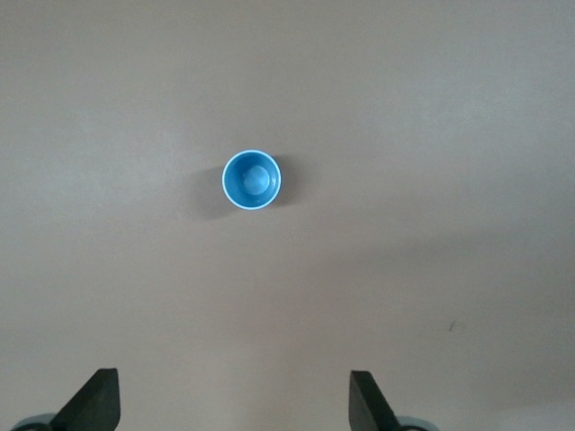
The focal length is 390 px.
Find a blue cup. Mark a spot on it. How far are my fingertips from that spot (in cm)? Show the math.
Where the fingertips would meet: pixel (234, 394), depth ≈ 16.4 cm
Blue cup: pixel (252, 174), depth ≈ 61.4 cm
Ahead = object depth − fingertip depth = 61.4 − 16.4 = 45.0 cm
Right of the fingertips ≈ 0.0 cm
Down from the fingertips ≈ -17.6 cm
Straight-line distance = √(ahead² + right² + down²) = √(45.0² + 0.0² + (-17.6)²) = 48.3 cm
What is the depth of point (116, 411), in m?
0.151
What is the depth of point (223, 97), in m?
0.599
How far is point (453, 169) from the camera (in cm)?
61.7
